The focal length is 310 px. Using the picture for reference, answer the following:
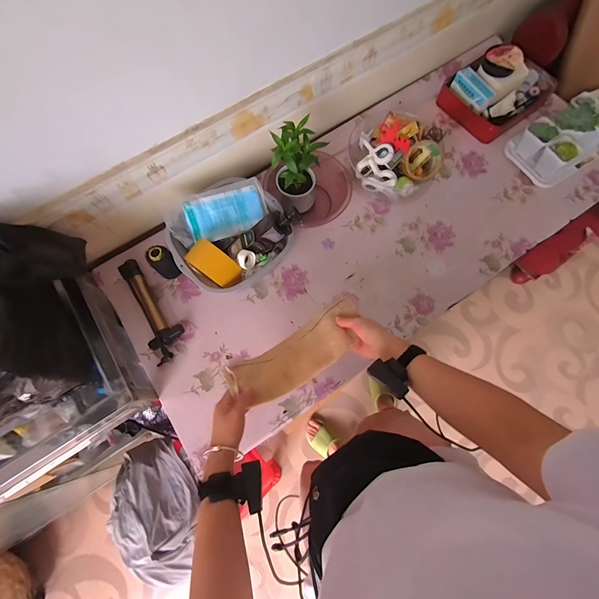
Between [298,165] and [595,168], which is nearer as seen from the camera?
[298,165]

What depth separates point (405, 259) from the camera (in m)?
0.790

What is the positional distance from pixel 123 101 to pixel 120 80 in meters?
0.034

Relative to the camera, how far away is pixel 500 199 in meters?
0.824

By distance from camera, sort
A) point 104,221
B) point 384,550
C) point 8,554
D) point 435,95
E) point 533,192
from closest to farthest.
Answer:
point 384,550 → point 104,221 → point 533,192 → point 435,95 → point 8,554

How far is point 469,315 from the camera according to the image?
4.717 ft

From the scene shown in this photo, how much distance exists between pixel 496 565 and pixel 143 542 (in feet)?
2.965

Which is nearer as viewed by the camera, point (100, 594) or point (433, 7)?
point (433, 7)

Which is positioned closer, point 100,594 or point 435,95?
point 435,95

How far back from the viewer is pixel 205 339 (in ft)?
2.438

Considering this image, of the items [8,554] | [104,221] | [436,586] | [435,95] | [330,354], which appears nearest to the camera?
[436,586]

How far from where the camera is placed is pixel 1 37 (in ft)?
1.600

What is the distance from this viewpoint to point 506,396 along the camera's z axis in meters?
0.413

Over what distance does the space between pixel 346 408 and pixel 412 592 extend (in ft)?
3.721

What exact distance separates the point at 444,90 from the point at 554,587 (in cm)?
107.1

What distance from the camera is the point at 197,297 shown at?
30.75 inches

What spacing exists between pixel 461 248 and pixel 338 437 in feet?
3.042

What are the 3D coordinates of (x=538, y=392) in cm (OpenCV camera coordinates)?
(103.5, 40.2, 134.1)

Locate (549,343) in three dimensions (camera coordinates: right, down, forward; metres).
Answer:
(1.139, 0.199, 1.408)

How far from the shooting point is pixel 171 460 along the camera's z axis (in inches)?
35.93

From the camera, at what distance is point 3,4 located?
18.79 inches

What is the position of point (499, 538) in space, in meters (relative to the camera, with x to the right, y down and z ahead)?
(0.160, 0.192, 0.249)

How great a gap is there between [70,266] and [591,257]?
2117 mm
